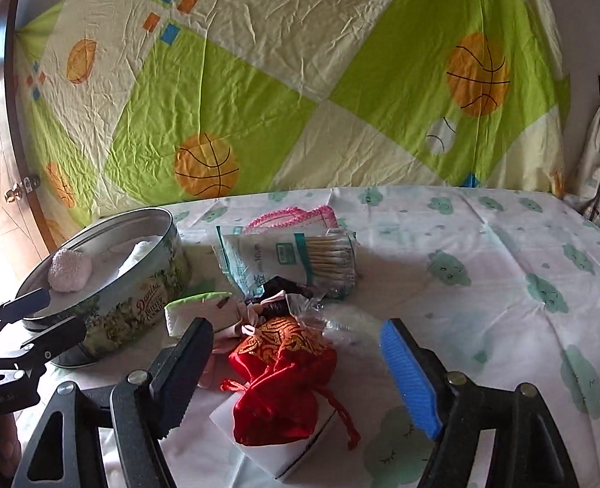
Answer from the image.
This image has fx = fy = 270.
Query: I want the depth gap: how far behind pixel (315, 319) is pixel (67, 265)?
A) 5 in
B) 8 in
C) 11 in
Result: A
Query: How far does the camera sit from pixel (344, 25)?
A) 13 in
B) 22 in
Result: A
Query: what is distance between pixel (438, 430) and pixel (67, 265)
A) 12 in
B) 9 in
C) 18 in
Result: C
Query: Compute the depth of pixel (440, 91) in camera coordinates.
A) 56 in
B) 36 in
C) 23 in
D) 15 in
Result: D
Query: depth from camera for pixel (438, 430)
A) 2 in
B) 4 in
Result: A
